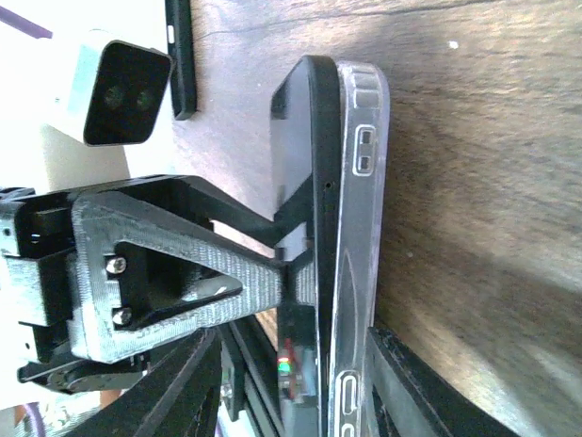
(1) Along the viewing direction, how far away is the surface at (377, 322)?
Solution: 5.2 inches
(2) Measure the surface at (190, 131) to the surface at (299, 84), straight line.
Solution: 13.1 inches
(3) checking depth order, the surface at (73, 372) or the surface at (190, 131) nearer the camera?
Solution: the surface at (73, 372)
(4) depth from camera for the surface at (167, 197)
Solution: 7.1 inches
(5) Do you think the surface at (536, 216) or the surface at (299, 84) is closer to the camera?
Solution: the surface at (536, 216)
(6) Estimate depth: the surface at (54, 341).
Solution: 5.7 inches
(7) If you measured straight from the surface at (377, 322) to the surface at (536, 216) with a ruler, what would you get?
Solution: 2.7 inches
